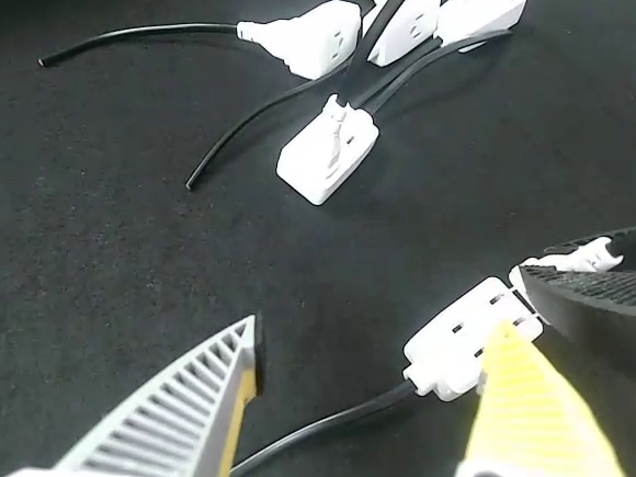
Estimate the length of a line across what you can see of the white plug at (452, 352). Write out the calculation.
Real size ~ 5.2 cm
Opposite edges: (414, 383), (519, 301)
Apparent size = sqrt((519 - 414)**2 + (383 - 301)**2) = 133 px
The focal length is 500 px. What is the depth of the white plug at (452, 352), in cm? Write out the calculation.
Distance = focal length * real size / apparent size = 500 * 5.2 / 133 = 19.5 cm
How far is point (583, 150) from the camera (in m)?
0.27
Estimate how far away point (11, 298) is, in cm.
22.4
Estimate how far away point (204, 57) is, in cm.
29.5
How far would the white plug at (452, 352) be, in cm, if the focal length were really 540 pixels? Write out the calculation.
Distance = focal length * real size / apparent size = 540 * 5.2 / 133 = 21.1 cm
